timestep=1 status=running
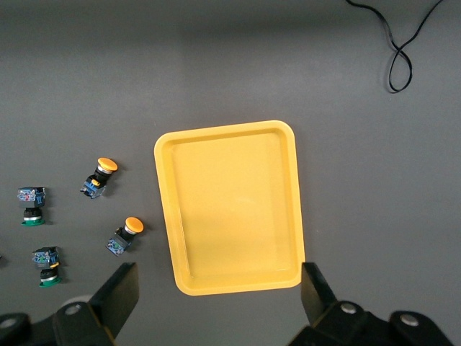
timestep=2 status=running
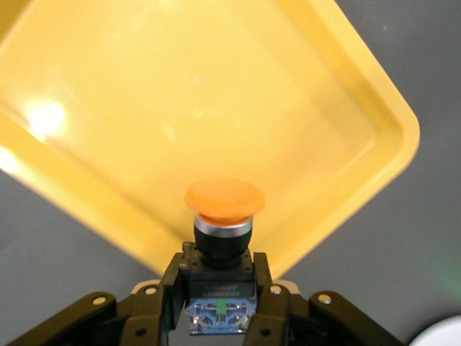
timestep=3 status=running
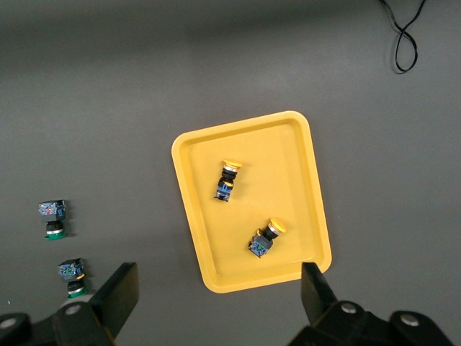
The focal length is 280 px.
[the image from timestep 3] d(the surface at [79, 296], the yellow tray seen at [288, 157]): 53.6 cm
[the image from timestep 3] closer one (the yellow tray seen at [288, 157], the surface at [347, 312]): the surface at [347, 312]
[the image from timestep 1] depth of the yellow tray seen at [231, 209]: 57.0 cm
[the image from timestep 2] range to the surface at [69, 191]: 23.2 cm
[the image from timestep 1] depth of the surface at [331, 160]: 54.6 cm
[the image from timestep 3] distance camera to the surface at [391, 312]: 60.3 cm
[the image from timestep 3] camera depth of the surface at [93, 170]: 57.8 cm
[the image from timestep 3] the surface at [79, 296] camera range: 59.7 cm
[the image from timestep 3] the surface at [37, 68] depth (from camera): 55.2 cm
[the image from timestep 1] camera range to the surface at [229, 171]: 55.7 cm
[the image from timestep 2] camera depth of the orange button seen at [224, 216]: 12.5 cm
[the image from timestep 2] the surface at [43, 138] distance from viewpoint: 23.8 cm
